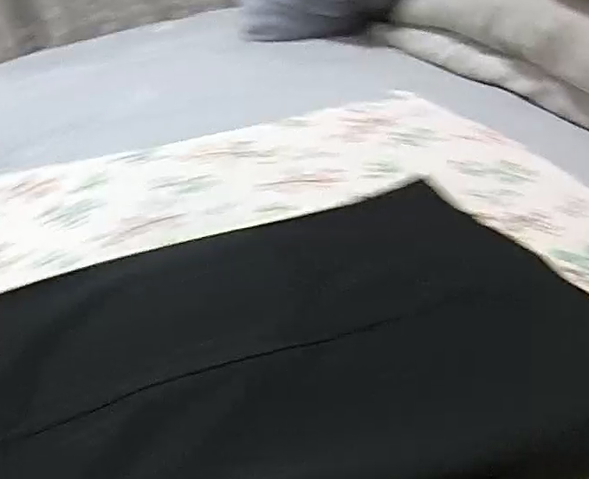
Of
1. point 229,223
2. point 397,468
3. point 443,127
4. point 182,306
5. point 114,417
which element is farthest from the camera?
point 443,127

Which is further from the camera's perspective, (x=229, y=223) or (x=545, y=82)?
(x=545, y=82)

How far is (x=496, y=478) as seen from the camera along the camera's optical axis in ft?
0.599

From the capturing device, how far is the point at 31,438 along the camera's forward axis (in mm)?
203

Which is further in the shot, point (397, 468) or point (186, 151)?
point (186, 151)

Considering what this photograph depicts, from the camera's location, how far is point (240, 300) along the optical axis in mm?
280

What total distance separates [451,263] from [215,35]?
0.778 metres

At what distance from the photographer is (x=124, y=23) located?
2.083 meters

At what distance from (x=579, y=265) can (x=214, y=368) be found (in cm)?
18.5

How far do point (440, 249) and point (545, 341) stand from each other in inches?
3.19

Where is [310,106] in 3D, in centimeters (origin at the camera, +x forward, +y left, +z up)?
(56.6, -1.6, 11.5)

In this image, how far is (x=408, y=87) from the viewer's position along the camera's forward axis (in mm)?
600

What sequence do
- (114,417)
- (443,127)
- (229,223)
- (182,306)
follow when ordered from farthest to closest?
1. (443,127)
2. (229,223)
3. (182,306)
4. (114,417)

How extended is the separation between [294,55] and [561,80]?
14.05 inches

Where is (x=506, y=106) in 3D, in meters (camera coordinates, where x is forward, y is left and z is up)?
(0.532, -0.180, 0.118)

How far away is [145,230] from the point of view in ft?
1.209

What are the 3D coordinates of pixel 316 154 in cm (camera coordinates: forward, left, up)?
(45.5, -1.6, 5.9)

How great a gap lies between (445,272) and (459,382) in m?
0.078

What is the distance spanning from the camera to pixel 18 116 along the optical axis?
0.682 m

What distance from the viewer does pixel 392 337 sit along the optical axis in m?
0.253

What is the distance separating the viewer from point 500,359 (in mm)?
235

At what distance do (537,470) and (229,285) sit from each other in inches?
6.19

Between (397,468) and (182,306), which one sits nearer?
(397,468)
